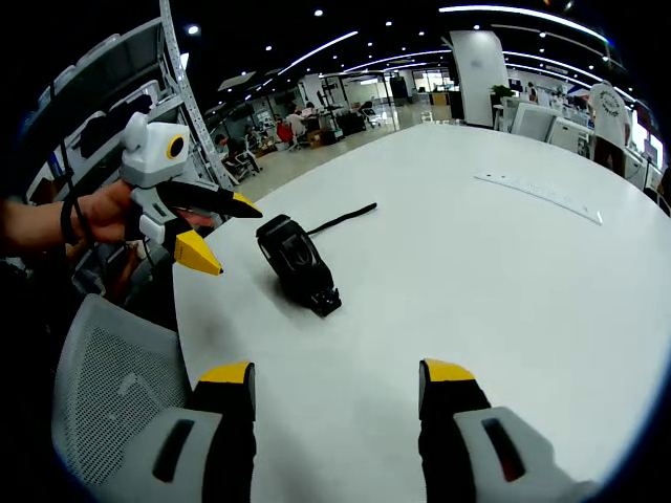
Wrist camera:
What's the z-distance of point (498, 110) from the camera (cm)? 182.4 cm
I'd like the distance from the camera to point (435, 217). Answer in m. 0.304 m
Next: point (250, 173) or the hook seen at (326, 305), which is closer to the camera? the hook seen at (326, 305)
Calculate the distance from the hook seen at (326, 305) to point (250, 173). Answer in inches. 191.8 in
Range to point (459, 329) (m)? 0.174 m
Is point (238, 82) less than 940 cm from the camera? yes
